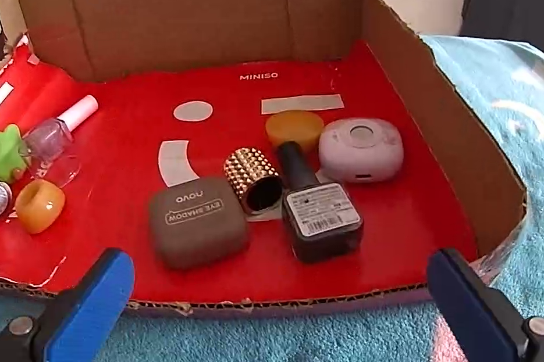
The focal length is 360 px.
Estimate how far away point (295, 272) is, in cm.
16.3
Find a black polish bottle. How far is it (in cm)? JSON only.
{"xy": [318, 212], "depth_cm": 16.6}
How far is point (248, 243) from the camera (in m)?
0.178
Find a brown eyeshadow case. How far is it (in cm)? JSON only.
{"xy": [198, 230], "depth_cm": 16.3}
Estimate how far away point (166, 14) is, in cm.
30.6
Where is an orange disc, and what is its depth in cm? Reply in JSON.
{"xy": [295, 129], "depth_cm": 22.7}
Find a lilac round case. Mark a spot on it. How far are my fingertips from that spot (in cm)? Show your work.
Where the fingertips would meet: pixel (282, 246), depth ≈ 12.9 cm
Lilac round case: pixel (360, 148), depth ≈ 19.8 cm
Ahead = object depth - fingertip depth = 19.8 - 12.9 = 6.9 cm
Right of the fingertips ≈ 4.5 cm
Down from the fingertips ≈ -3.7 cm
Total distance = √(ahead² + right² + down²) = √(6.9² + 4.5² + (-3.7)²) = 9.0 cm
